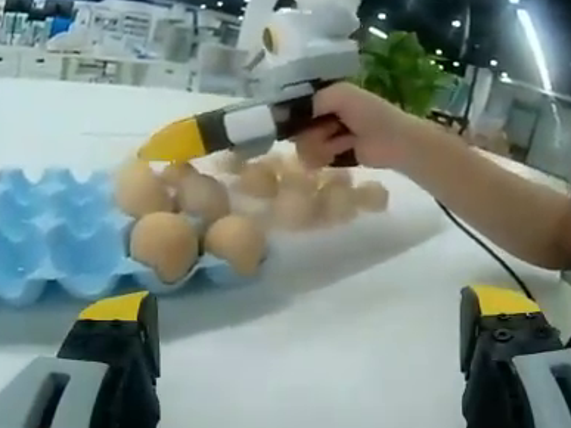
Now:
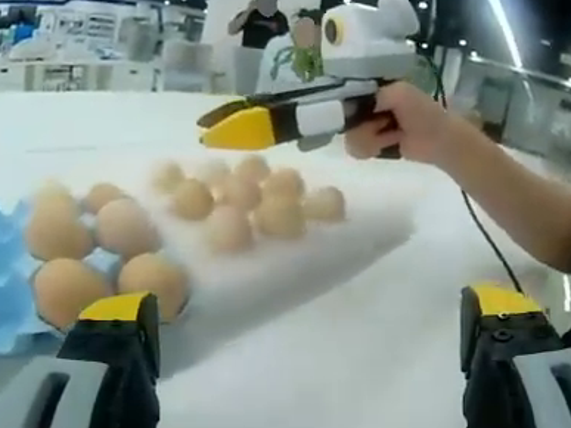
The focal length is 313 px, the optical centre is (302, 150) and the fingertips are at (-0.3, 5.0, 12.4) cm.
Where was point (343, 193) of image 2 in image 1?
[387, 192]
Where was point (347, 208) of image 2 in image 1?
[387, 206]
